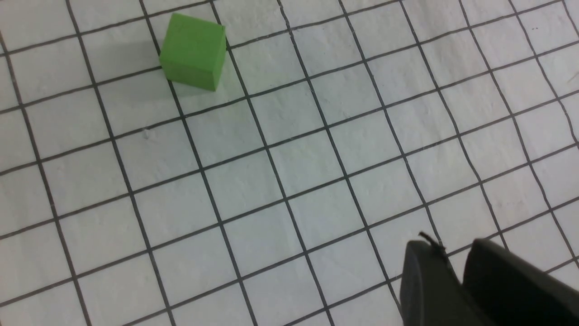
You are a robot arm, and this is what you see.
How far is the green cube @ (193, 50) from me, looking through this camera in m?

0.265

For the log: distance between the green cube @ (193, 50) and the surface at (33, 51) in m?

0.117

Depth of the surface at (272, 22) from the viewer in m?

0.315

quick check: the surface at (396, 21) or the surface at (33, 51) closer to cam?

surface at (33, 51)

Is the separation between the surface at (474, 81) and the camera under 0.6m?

Yes.

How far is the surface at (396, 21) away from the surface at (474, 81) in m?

0.081

